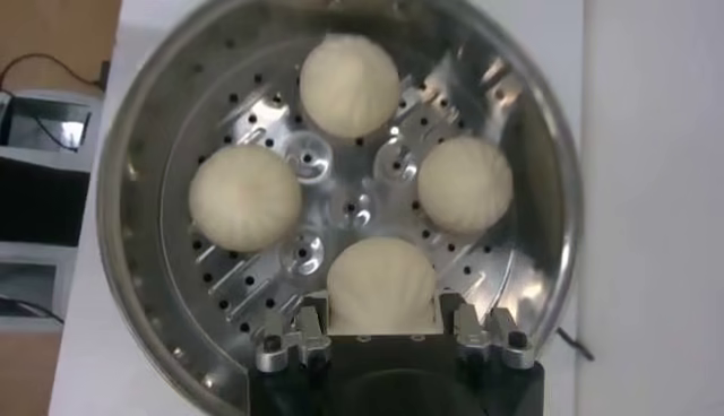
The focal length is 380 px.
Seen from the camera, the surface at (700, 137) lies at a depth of 351 mm.
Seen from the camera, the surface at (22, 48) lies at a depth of 1073 mm.
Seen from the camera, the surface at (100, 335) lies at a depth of 389 mm.
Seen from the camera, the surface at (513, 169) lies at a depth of 267 mm.
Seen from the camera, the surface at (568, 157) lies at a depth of 235 mm.
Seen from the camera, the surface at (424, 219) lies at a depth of 294 mm.
